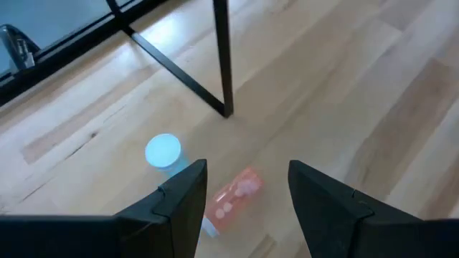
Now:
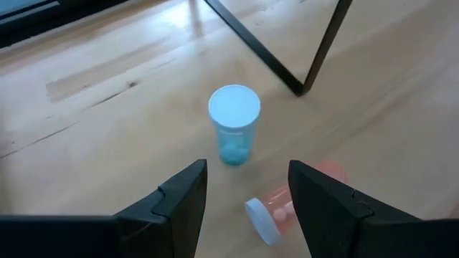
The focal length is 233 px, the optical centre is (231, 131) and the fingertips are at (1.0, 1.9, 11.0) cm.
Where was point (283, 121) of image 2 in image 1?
[216, 141]
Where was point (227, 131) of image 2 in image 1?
[162, 169]
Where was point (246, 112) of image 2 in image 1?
[171, 154]
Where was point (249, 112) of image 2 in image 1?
[173, 153]
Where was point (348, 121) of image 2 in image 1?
[264, 131]
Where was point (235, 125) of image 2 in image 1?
[166, 164]
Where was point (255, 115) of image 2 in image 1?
[178, 154]
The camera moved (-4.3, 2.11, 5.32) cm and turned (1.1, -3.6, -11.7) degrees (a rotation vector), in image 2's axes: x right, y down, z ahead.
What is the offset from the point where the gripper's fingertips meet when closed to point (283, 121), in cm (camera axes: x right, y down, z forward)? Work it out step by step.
In image 1: (216, 141)
Lens distortion: small
With the camera's turn undone = (216, 141) rotated by (-1.1, 3.6, 11.7) degrees = (228, 144)
Parallax in x = 228 - 283 = -55 px
Pixels from centre = 228 - 231 = -3 px
Depth = (focal length × move right - pixels from centre × move ahead) / parallax = (233 × (-4.3) - (-3) × 5.32) / (-55) = (-1001.9 - (-15.96)) / (-55) = -985.94 / (-55) = 17.9 cm
Right of the camera = (x - centre x) × depth / focal length = (283 - 231) × 17.9 / 233 = 4.0 cm
Down from the camera = (y - centre y) × depth / focal length = (121 - 131) × 17.9 / 233 = -0.8 cm
Offset = (right, down, depth) - fingertips = (4.0, -0.8, 17.9) - (1.0, 1.9, 11.0) = (3.0, -2.7, 6.9) cm
Between the fingers? no
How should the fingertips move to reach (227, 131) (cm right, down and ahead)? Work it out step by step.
In image 1: (162, 169)
Lens distortion: small
With the camera's turn undone = (162, 169) rotated by (-1.1, 3.6, 11.7) degrees = (171, 160)
Parallax in x = 171 - 227 = -56 px
Pixels from centre = 171 - 231 = -60 px
Depth = (focal length × move right - pixels from centre × move ahead) / parallax = (233 × (-4.3) - (-60) × 5.32) / (-56) = (-1001.9 - (-319.2)) / (-56) = -682.7 / (-56) = 12.2 cm
Right of the camera = (x - centre x) × depth / focal length = (227 - 231) × 12.2 / 233 = -0.2 cm
Down from the camera = (y - centre y) × depth / focal length = (131 - 131) × 12.2 / 233 = 0.0 cm
Offset = (right, down, depth) - fingertips = (-0.2, 0.0, 12.2) - (1.0, 1.9, 11.0) = (-1.2, -1.9, 1.2) cm
Between the fingers? no
